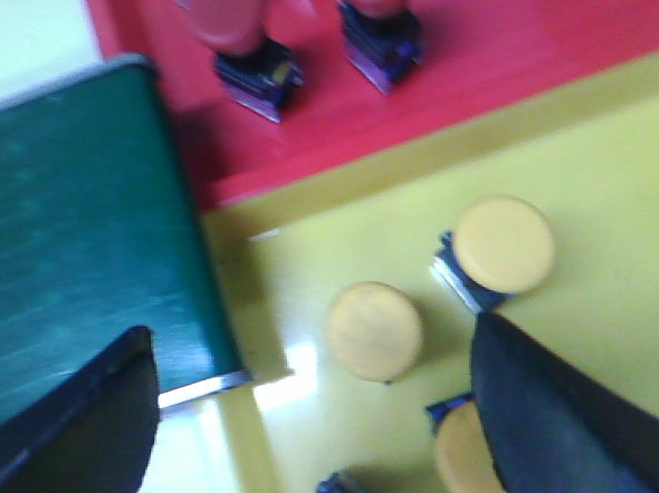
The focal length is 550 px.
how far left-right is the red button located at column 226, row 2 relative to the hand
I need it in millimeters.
40 millimeters to the left

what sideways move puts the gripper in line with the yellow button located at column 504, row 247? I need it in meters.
0.08 meters to the right

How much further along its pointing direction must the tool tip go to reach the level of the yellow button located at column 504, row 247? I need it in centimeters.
10 centimeters

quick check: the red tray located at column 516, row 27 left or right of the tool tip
Right

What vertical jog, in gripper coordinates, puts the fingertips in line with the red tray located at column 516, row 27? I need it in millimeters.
60 millimeters up

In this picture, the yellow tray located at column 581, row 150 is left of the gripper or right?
Right

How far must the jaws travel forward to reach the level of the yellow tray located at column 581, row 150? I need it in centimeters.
19 centimeters

